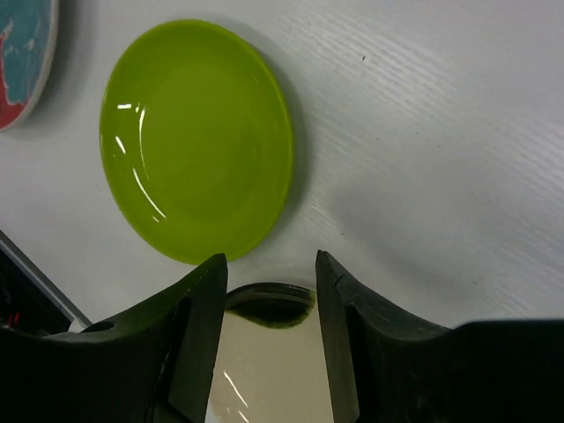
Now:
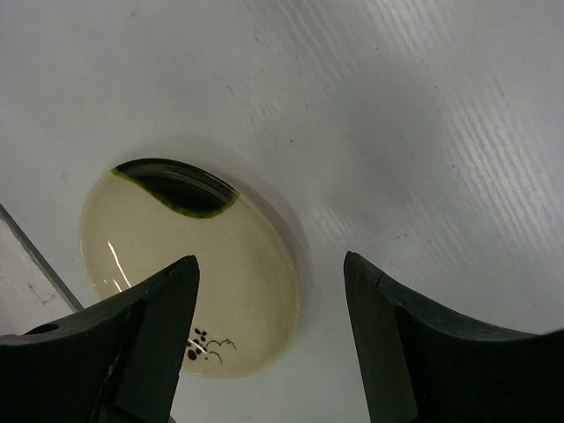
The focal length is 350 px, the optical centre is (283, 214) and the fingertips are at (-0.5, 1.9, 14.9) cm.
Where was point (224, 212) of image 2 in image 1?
[309, 315]
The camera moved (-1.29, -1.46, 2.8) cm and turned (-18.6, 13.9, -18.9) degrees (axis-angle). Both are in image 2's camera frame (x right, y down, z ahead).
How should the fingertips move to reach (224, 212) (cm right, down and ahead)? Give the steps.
Match in image 1: (309, 315)
Lens distortion: small
Without the rotation = (309, 315) rotated by (18.6, -13.9, 18.9) degrees = (210, 190)
Parallax in y = 190 − 212 = -22 px
Pixels from centre = 190 − 214 = -24 px
Depth = (focal length × move down − pixels from centre × move ahead) ÷ parallax = (350 × (-1.46) − (-24) × 2.8) ÷ (-22) = (-511 − (-67.2)) ÷ (-22) = -443.8 ÷ (-22) = 20.2 cm
Right of the camera = (x − centre x) × depth ÷ focal length = (224 − 283) × 20.2 ÷ 350 = -3.4 cm
Down from the camera = (y − centre y) × depth ÷ focal length = (212 − 214) × 20.2 ÷ 350 = -0.1 cm
Offset = (right, down, depth) − fingertips = (-3.4, -0.1, 20.2) − (-0.5, 1.9, 14.9) = (-2.9, -2.0, 5.3) cm
If I closed now, would that point be between the fingertips? no
